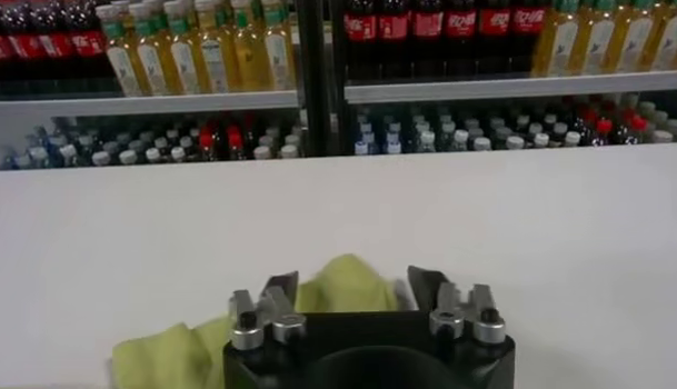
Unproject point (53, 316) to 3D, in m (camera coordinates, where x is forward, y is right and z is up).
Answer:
(0.227, -0.174, -0.075)

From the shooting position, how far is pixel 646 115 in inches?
38.97

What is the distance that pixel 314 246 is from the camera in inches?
10.54

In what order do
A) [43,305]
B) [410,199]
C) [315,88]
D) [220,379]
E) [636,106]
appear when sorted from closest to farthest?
[220,379], [43,305], [410,199], [315,88], [636,106]

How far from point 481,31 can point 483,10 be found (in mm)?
41

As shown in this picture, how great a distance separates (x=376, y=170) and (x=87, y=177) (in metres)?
0.293

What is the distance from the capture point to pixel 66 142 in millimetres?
1046

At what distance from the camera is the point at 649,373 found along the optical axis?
0.172m

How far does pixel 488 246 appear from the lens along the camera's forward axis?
0.840ft

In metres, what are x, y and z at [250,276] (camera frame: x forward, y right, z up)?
(0.246, -0.058, -0.054)

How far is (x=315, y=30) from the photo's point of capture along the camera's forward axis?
71.6 centimetres

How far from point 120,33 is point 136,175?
0.635 meters

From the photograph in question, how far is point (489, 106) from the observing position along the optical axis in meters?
1.061

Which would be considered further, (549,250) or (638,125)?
(638,125)

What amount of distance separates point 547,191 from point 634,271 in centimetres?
9.6

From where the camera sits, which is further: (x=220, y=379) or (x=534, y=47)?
(x=534, y=47)

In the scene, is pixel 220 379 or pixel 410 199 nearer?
pixel 220 379

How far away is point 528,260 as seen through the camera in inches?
9.48

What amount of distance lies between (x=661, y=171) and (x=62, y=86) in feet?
3.746

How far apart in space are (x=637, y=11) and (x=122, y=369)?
103.6cm

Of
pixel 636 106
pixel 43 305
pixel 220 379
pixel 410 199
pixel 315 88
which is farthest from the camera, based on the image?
pixel 636 106

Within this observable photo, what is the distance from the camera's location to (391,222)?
0.936 ft

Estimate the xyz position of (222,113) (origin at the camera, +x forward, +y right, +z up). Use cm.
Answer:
(105.6, -32.7, 22.8)
